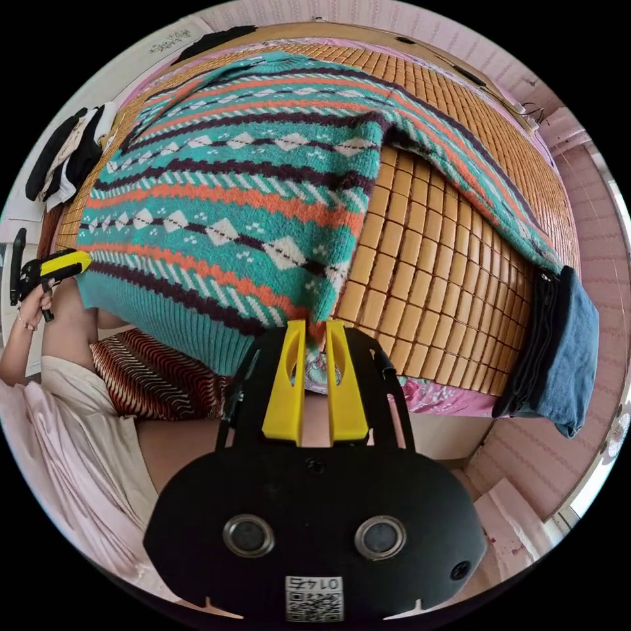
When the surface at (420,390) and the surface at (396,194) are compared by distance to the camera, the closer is the surface at (396,194).
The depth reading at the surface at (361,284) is 18.7 cm.
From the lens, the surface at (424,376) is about 19.9 cm away.
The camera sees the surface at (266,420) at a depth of 6.2 cm.
